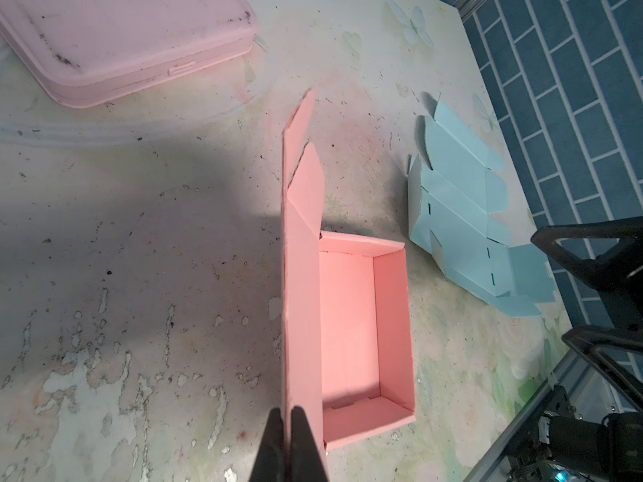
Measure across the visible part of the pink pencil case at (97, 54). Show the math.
Actual size ≈ 18.5 cm
Endpoints: (17, 54), (243, 54)
Size in pixels = 243 - 17 = 226 px
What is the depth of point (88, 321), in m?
0.187
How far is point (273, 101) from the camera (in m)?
0.303
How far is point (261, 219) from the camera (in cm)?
26.4
